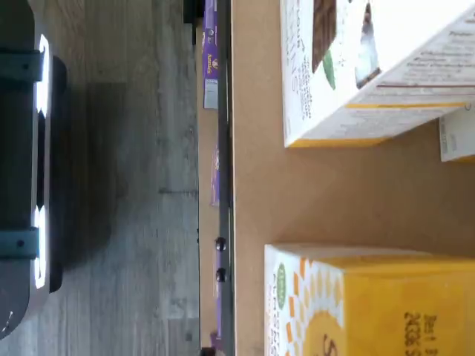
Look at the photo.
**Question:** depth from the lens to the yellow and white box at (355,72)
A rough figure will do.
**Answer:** roughly 0.15 meters

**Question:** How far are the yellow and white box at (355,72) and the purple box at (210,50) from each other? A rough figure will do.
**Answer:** roughly 0.61 meters

